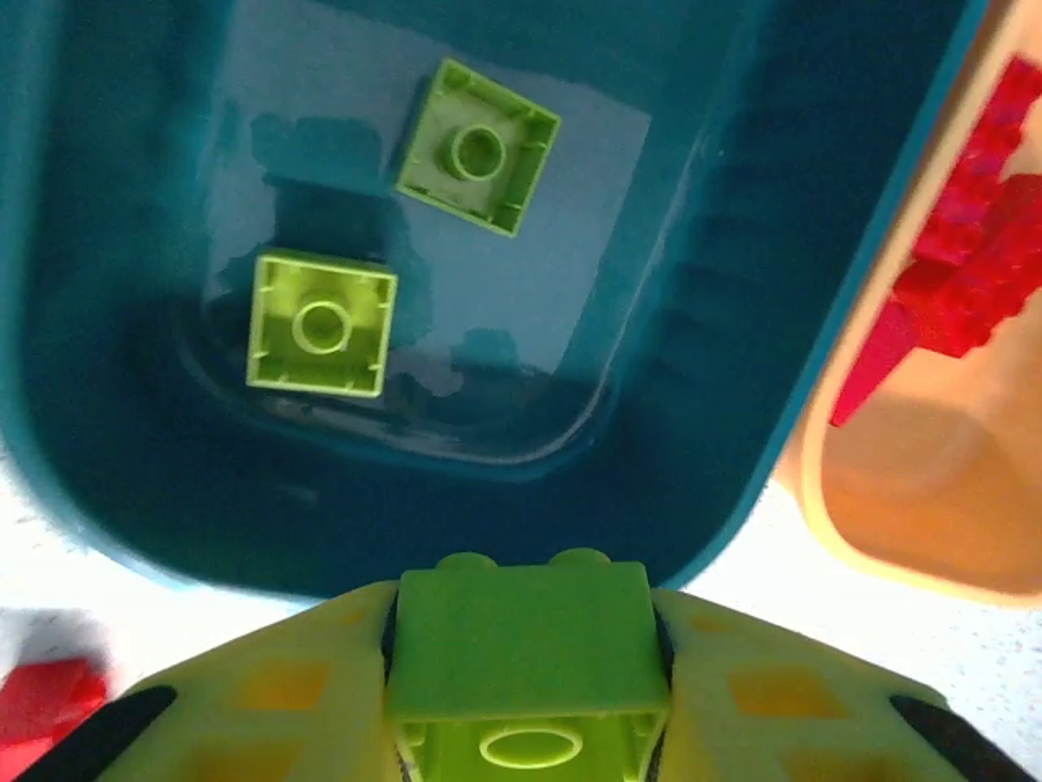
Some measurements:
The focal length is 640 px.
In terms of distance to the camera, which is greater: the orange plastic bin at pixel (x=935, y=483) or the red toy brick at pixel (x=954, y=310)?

the orange plastic bin

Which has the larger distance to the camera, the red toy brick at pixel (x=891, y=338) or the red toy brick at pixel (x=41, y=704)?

the red toy brick at pixel (x=891, y=338)

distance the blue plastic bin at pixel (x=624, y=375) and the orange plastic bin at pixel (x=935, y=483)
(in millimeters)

158 millimeters

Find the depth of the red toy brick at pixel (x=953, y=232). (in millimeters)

207 millimeters

